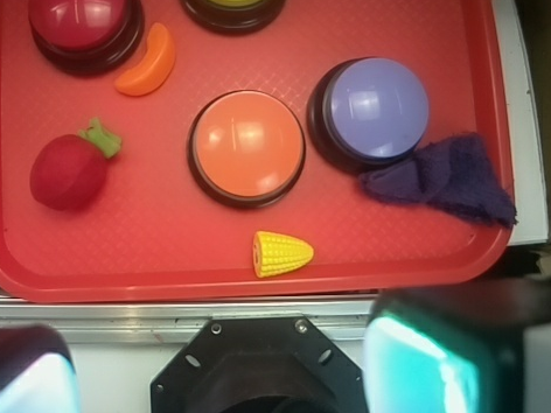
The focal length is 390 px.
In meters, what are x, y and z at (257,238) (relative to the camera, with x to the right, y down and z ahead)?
(-0.013, 0.023, 0.277)

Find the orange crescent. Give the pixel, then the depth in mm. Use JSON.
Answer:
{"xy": [152, 61], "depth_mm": 272}

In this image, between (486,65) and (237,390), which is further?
(486,65)

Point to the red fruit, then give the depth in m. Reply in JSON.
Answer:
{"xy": [70, 172], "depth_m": 0.239}

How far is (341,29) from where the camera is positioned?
1.029ft

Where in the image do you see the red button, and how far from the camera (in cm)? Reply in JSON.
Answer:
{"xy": [83, 13], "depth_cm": 24.7}

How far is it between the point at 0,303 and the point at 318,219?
0.825 feet

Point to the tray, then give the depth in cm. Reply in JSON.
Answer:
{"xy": [222, 266], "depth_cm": 28.7}

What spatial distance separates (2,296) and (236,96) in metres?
0.231

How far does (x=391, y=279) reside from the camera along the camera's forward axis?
295 millimetres

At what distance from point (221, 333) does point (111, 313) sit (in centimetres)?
8.4

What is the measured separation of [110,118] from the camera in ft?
0.920

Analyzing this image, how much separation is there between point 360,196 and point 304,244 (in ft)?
0.202

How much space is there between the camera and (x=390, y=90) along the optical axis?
28.2 centimetres

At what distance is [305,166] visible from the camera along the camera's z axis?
0.986 feet

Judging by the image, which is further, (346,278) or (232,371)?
(346,278)

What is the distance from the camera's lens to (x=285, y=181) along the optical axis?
26.7 centimetres

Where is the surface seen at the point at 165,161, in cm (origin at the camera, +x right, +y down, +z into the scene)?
(-8.3, -3.4, 28.5)

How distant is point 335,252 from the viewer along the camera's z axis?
0.300m

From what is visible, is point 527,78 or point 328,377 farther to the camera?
point 527,78

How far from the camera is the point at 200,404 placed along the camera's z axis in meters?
0.219
